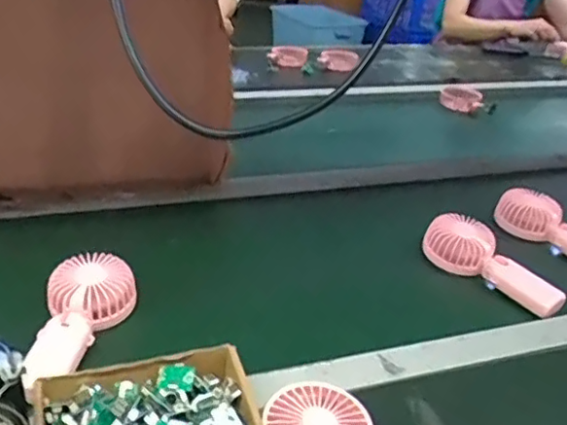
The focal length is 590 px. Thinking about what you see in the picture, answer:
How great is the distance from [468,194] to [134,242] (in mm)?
533

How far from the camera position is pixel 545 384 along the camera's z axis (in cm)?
57.9

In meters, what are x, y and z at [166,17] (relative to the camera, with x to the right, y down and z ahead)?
(-0.158, -0.264, 0.799)

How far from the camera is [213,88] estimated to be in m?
0.83

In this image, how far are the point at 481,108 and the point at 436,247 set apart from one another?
22.75 inches

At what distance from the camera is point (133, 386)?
19.28 inches

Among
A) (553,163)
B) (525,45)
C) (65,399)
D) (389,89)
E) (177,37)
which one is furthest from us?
(525,45)

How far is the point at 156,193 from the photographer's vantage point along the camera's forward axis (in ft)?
2.72

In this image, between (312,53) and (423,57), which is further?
(423,57)

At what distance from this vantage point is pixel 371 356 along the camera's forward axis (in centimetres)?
59.0

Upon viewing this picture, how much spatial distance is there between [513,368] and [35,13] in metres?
0.71

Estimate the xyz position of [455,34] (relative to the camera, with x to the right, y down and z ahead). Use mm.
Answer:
(494, -511, 1702)

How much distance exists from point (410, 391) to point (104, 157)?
557 millimetres

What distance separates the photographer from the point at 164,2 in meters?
0.79

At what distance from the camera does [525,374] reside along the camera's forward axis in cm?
58.8

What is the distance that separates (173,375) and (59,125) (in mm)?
507

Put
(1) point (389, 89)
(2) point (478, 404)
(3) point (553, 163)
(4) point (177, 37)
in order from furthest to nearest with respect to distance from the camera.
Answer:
(1) point (389, 89) → (3) point (553, 163) → (4) point (177, 37) → (2) point (478, 404)

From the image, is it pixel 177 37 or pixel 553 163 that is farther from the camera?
pixel 553 163

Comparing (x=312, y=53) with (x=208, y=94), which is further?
(x=312, y=53)

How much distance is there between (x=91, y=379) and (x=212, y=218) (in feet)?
1.32

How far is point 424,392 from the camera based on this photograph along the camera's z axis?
567mm

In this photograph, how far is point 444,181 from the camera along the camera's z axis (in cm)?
94.9

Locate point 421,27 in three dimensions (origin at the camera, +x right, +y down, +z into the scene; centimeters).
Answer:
(63.4, -84.9, 272.1)
